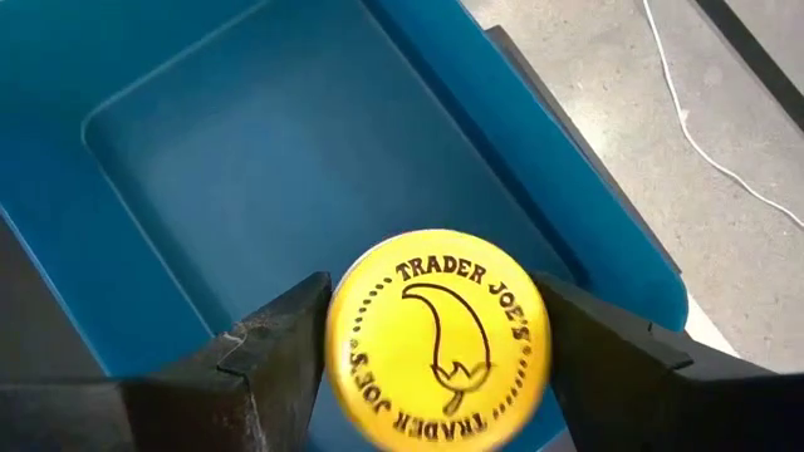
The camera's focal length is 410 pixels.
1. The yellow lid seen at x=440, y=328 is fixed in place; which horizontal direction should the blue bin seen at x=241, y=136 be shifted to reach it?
right
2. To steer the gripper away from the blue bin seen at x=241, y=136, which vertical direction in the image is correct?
down
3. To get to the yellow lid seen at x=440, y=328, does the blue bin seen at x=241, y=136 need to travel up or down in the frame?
down
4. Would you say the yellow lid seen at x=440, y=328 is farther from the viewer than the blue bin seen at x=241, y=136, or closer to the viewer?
closer
